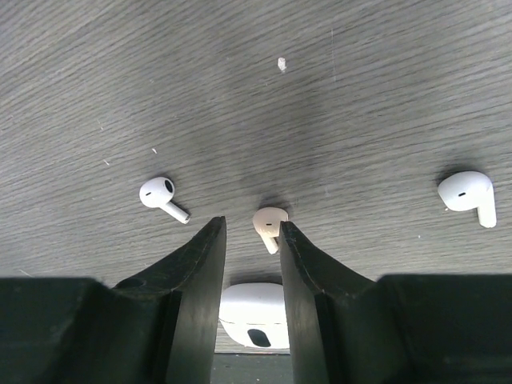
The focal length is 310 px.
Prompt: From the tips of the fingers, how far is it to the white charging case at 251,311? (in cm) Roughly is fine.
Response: My estimate: 6 cm.

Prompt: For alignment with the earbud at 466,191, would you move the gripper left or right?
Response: I'd say right.

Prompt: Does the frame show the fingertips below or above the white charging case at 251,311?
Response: In the frame, the fingertips are above the white charging case at 251,311.

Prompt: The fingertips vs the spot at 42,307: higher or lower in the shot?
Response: The fingertips are higher in the shot.

